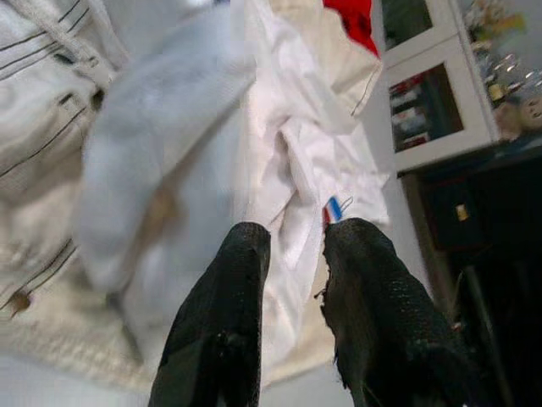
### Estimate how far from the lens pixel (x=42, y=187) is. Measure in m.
0.157

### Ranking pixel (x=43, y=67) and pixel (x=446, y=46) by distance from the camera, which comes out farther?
pixel (x=446, y=46)

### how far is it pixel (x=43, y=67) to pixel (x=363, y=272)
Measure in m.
0.171

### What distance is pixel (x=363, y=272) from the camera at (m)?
0.071

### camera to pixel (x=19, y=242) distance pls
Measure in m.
0.147

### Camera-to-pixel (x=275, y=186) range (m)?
0.269

